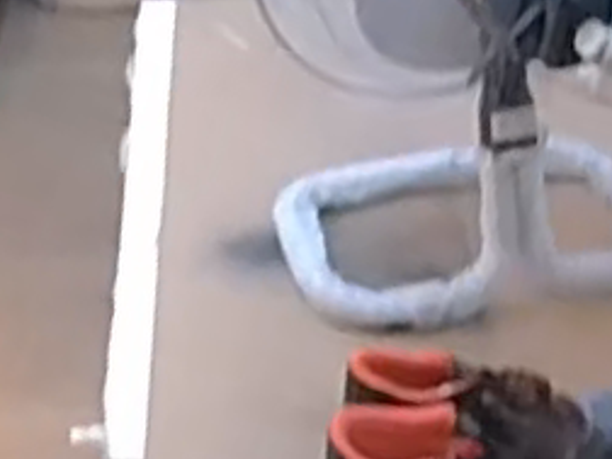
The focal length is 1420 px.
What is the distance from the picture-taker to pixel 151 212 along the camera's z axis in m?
1.563

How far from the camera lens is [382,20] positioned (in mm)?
1436

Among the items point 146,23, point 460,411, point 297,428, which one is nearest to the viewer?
point 460,411

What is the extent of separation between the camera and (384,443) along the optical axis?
40.76 inches

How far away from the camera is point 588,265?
1.413m

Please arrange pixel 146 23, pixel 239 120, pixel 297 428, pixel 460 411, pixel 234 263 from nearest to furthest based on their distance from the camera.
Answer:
pixel 460 411 < pixel 297 428 < pixel 234 263 < pixel 239 120 < pixel 146 23

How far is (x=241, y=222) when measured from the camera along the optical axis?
1510 mm

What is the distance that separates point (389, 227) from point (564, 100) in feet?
1.033

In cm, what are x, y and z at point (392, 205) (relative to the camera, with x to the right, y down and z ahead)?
(9.2, -2.6, 151.7)

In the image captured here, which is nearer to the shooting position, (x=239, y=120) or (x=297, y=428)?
(x=297, y=428)

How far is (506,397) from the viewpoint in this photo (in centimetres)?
112.8

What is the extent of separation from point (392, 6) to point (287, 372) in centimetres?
38.8

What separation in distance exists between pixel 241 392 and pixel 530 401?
0.902ft

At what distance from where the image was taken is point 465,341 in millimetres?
1379

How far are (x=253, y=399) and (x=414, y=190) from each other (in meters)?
0.351

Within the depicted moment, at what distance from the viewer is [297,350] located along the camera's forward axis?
1.333m

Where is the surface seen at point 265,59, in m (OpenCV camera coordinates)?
(-0.053, -0.224, 1.865)

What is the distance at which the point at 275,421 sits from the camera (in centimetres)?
125.0

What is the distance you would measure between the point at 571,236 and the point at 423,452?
1.760 ft

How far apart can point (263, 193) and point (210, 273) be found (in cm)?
15.9

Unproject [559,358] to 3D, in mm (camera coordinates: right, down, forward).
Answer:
(242, 122, 1360)

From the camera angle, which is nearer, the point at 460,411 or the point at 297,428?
the point at 460,411
